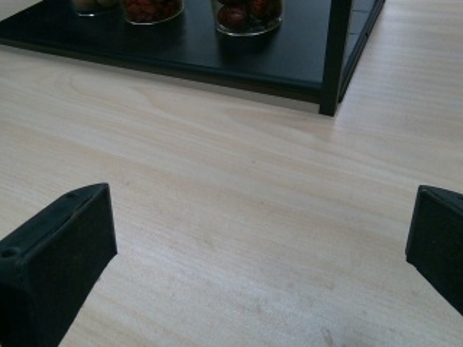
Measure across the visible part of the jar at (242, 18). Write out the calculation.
Actual size ≈ 5.9 cm
Opposite edges: (214, 18), (281, 18)
Apparent size = 281 − 214 = 67 px
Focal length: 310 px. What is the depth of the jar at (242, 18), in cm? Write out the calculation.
Distance from the camera = focal length × actual size ÷ apparent size = 310 × 5.9 ÷ 67 = 27.3 cm
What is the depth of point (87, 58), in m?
0.291
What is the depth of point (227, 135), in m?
0.202
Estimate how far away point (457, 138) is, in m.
0.181
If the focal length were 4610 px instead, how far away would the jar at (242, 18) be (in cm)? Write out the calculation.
Distance from the camera = focal length × actual size ÷ apparent size = 4610 × 5.9 ÷ 67 = 406.0 cm
